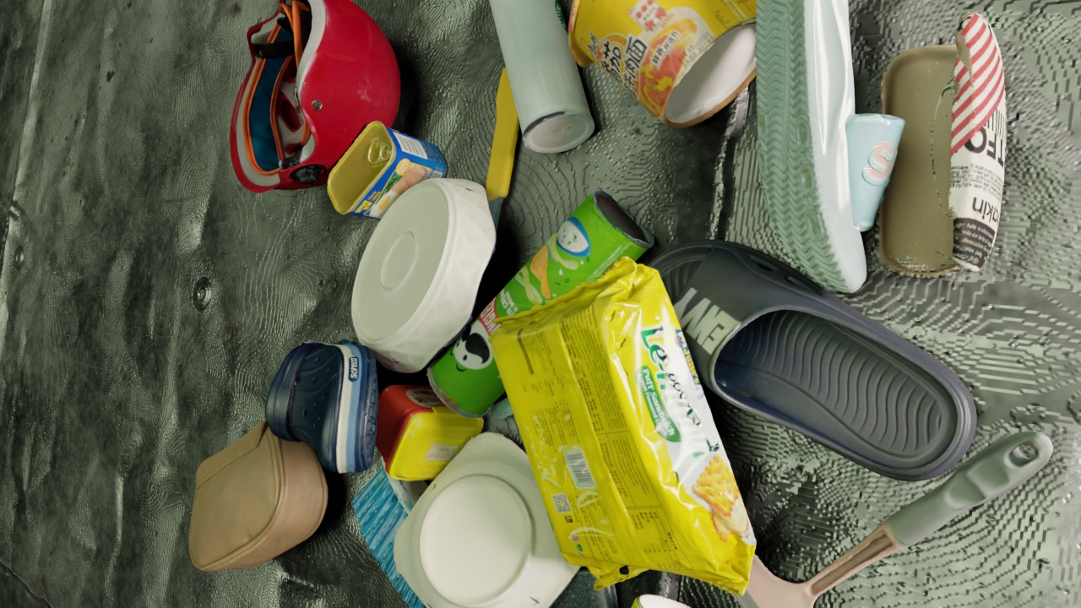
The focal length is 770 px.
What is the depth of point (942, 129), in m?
0.47
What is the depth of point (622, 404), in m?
0.55
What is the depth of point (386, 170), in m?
0.79
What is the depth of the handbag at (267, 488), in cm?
89.8
